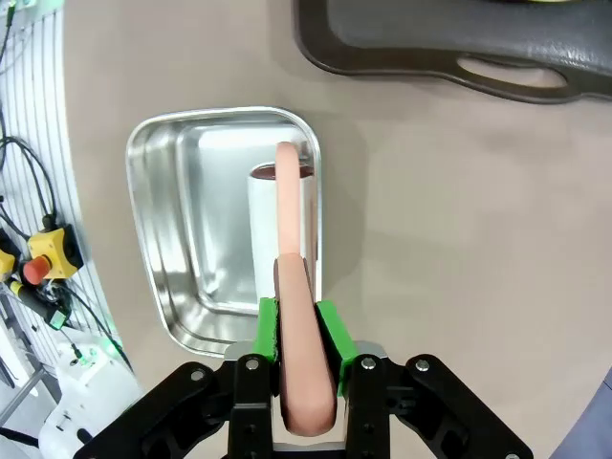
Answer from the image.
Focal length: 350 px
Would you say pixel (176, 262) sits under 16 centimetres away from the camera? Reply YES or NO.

NO

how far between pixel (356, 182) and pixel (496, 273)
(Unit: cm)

14.2 centimetres

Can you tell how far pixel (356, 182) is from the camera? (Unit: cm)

24.9 centimetres

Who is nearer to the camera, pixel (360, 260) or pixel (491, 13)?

Pixel (491, 13)

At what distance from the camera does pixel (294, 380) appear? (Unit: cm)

11.3 centimetres

